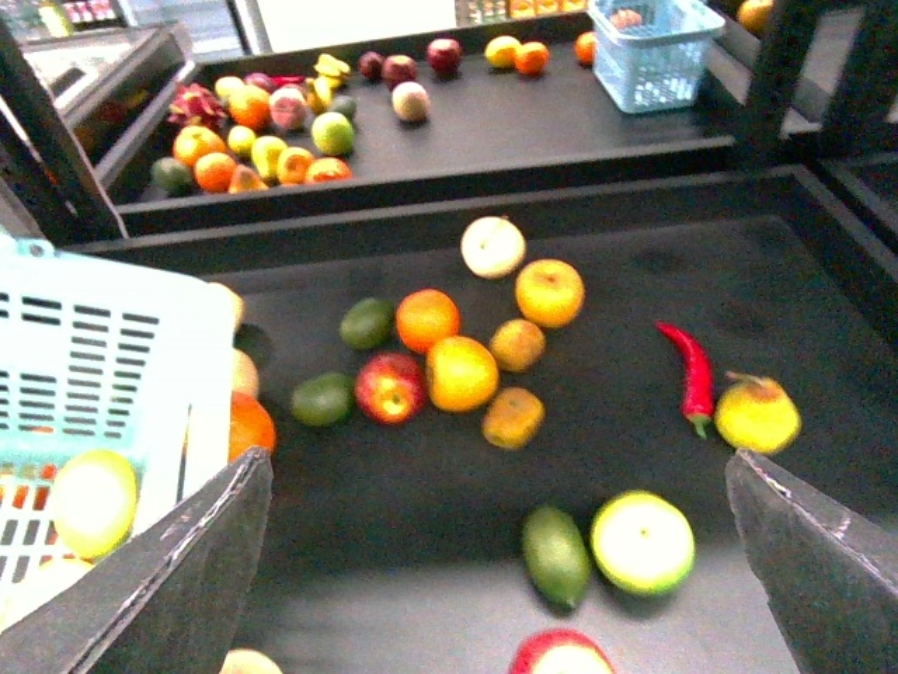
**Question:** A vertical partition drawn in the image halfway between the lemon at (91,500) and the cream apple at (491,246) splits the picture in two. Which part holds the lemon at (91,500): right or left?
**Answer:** left

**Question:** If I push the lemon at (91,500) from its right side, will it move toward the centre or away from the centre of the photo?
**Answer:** away from the centre

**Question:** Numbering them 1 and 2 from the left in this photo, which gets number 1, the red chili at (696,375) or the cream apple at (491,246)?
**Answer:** the cream apple

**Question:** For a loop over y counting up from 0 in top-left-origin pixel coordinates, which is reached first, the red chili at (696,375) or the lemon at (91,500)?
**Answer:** the red chili

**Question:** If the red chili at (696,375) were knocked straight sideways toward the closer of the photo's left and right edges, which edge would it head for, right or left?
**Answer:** right

